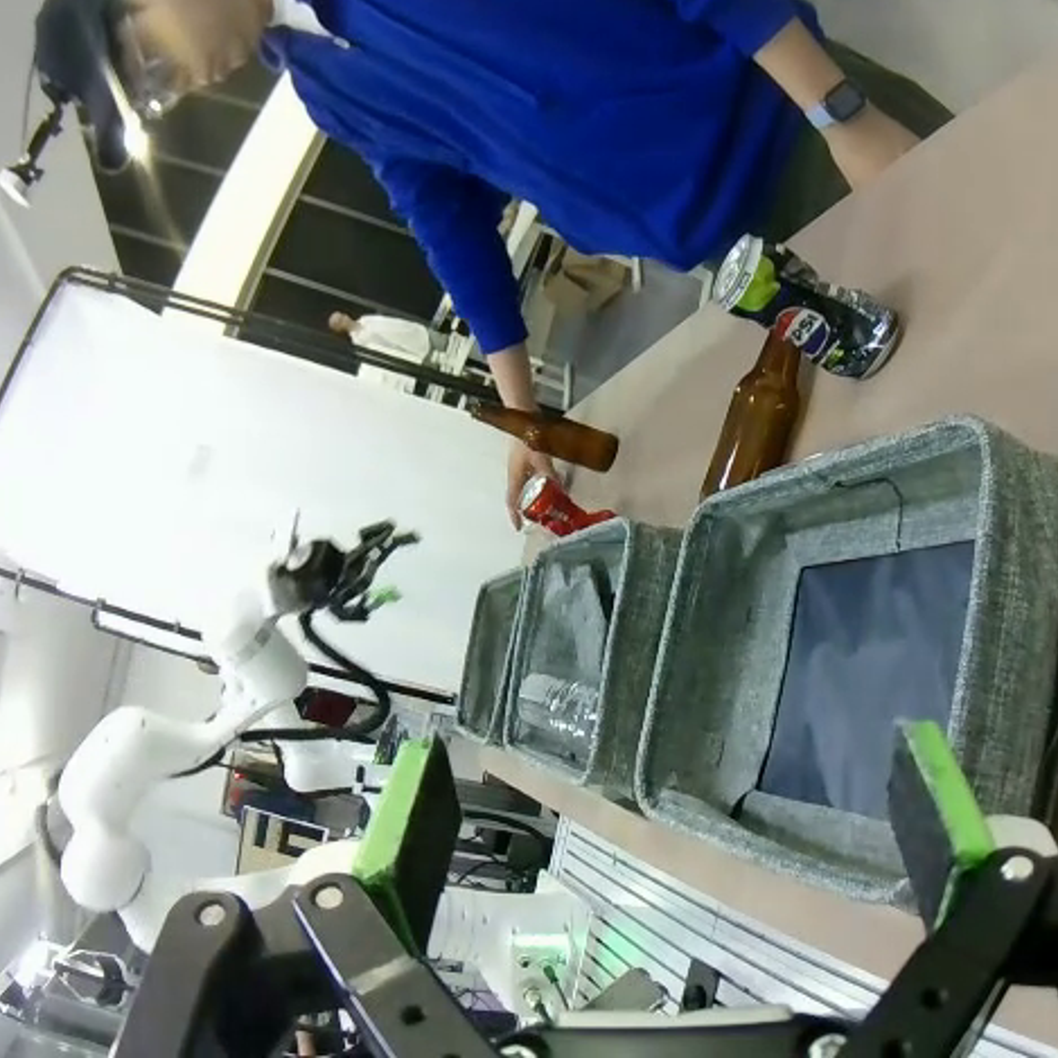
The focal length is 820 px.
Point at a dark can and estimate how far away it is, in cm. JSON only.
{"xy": [842, 330], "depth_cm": 54.6}
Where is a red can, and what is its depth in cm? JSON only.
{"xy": [547, 504], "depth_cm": 91.7}
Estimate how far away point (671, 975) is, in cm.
83.0
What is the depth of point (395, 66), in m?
0.697
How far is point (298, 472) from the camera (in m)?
2.136
